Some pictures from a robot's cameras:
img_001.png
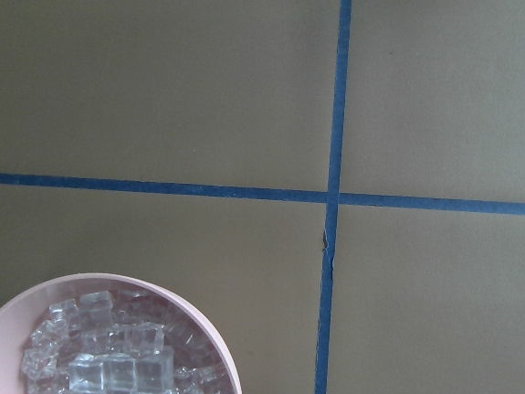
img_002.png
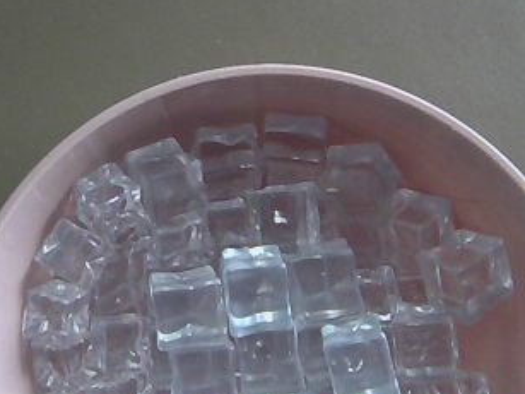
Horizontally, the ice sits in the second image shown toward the right.
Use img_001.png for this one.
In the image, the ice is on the left.
